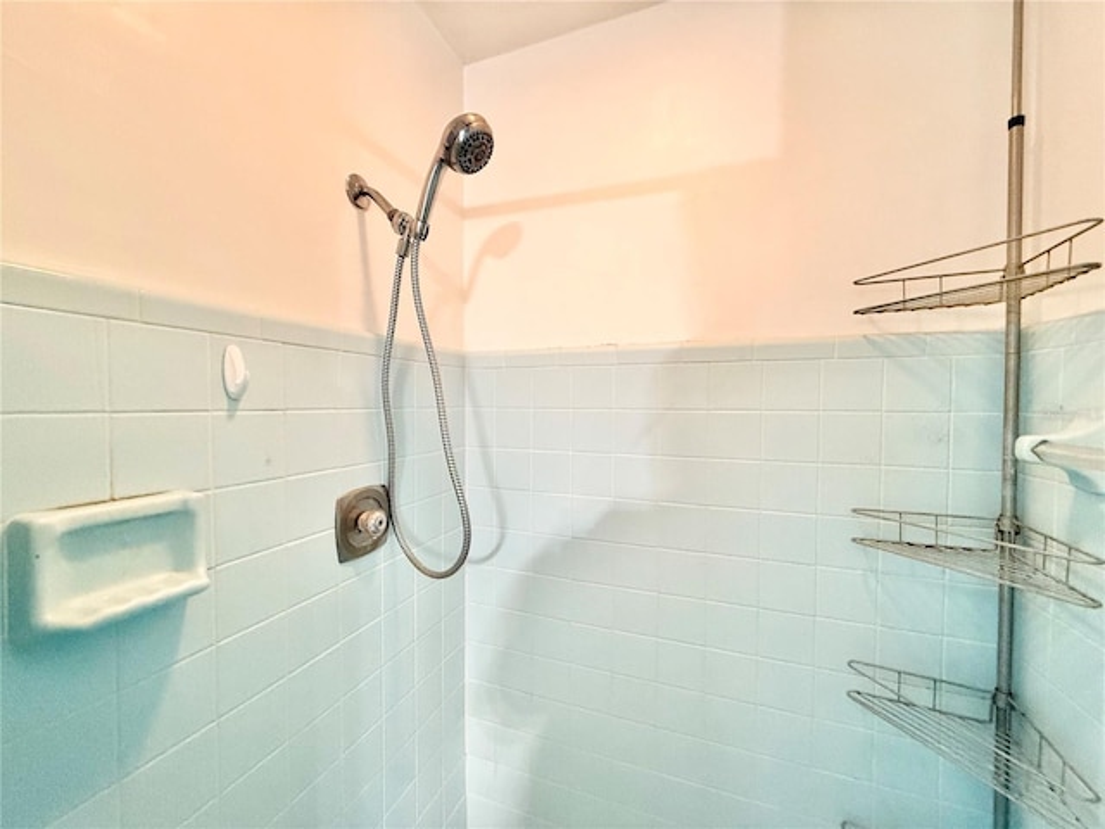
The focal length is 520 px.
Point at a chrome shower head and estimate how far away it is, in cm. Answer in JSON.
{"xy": [458, 158], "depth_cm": 84.1}
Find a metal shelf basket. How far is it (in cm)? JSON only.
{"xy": [986, 551], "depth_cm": 82.3}
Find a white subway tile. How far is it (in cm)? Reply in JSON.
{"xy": [166, 710], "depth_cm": 62.8}
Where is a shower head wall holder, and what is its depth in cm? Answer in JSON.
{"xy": [384, 204], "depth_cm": 86.4}
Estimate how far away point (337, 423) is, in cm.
84.6
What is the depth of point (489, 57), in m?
1.157
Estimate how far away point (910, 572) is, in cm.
89.0
